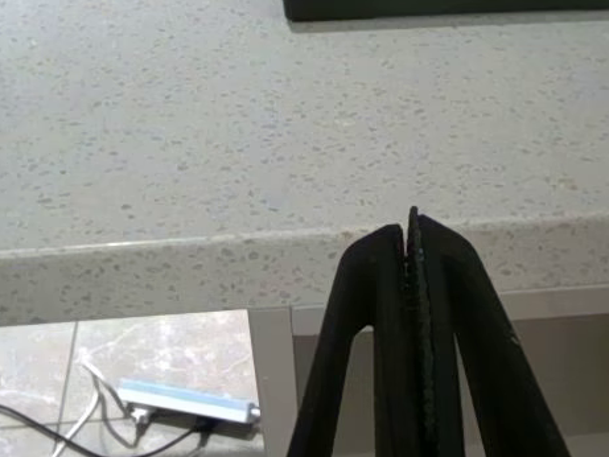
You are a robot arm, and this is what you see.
Tell me by how much point 85,411 is farther from the camera than point 153,40. Answer in cm. Format: JSON Answer: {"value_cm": 93.9}
Of point 506,247 and point 29,357, which is a longer way from the camera? Format: JSON Answer: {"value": "point 29,357"}
Work out which of point 263,16 and point 264,138 is closer to the camera. Format: JSON Answer: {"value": "point 264,138"}
how far between point 153,40 and point 32,139
Answer in cm. Format: JSON Answer: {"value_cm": 8.8}
